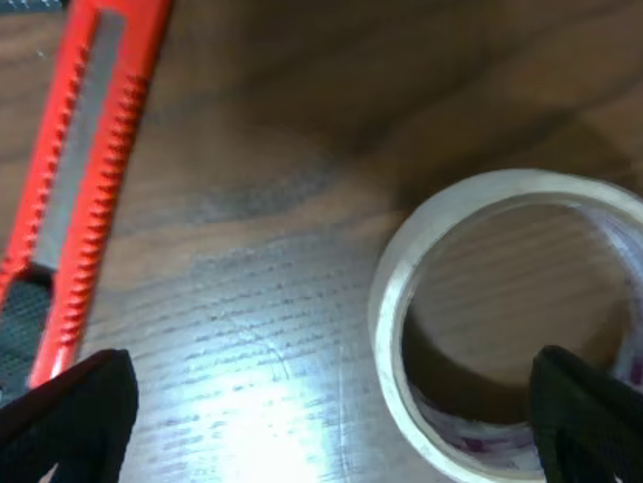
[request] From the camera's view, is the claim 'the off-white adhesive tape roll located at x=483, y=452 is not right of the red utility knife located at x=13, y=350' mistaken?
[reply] yes
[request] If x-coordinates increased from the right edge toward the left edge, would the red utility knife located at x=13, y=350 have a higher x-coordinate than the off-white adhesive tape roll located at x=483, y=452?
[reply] yes
